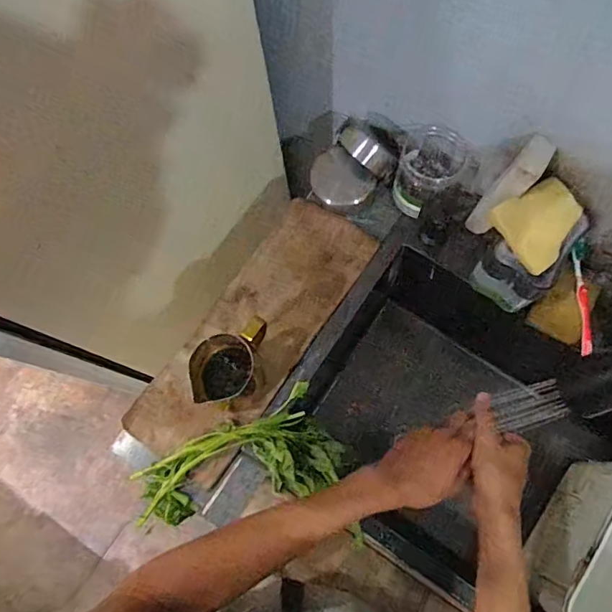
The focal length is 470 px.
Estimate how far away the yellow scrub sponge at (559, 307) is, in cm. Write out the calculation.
Edge pixels: (569, 269), (538, 331)
True size ≈ 9.7 cm
Size in pixels = √((569 − 538)² + (331 − 269)²) = 69 px
Depth = focal length × true size ÷ size in pixels = 470 × 9.7 ÷ 69 = 66.1 cm
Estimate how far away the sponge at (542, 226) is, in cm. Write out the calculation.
Edge pixels: (508, 247), (575, 197)
True size ≈ 10.2 cm
Size in pixels = √((575 − 508)² + (247 − 197)²) = 84 px
Depth = focal length × true size ÷ size in pixels = 470 × 10.2 ÷ 84 = 57.1 cm
